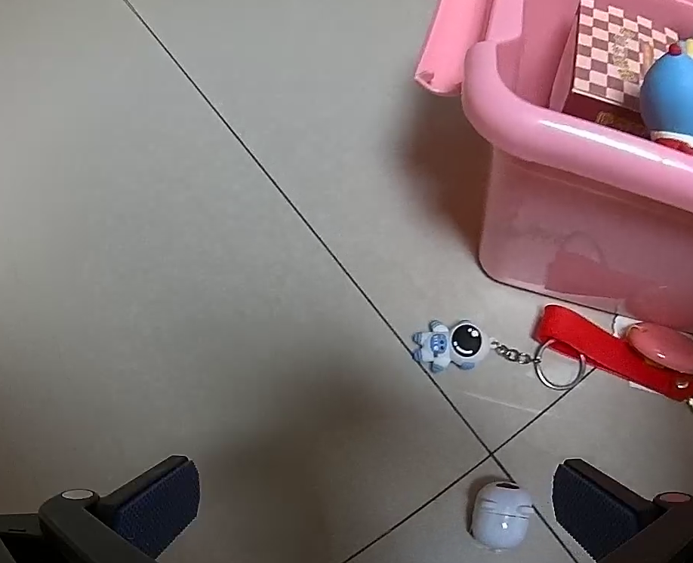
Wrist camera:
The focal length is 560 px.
pixel (90, 244) camera depth - 362 mm
more distant: the red strap keychain at (610, 357) or the pink bin at (655, 247) - The red strap keychain
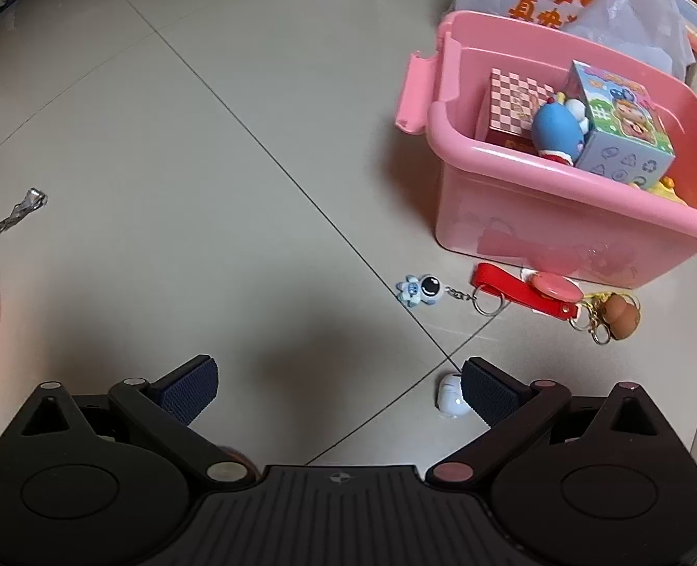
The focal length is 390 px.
the astronaut keychain at (422, 289) camera depth - 322 mm
more distant: the foil scrap at (23, 209) or pixel (357, 314) - The foil scrap at (23, 209)
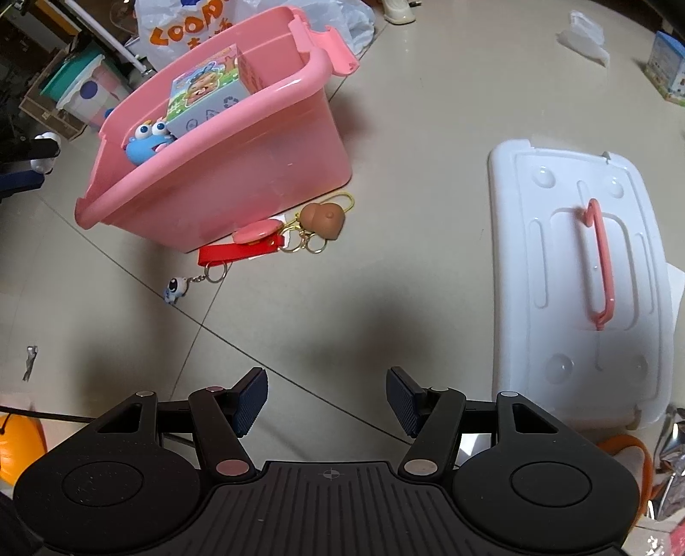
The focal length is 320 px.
pixel (102, 386) camera depth - 386 mm
more distant: the pink bin at (223, 180) or the small white-blue robot keychain at (178, 288) - The small white-blue robot keychain
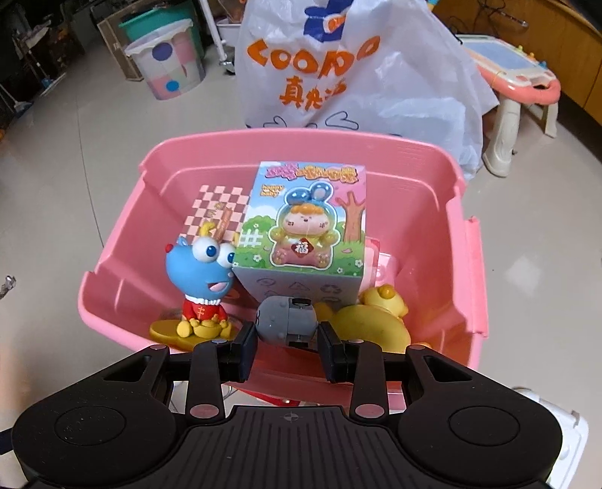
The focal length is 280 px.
the pink bin at (124, 263) camera depth - 209 mm
more distant: the yellow duck at (376, 320) or the grey toy at (284, 320) - The yellow duck
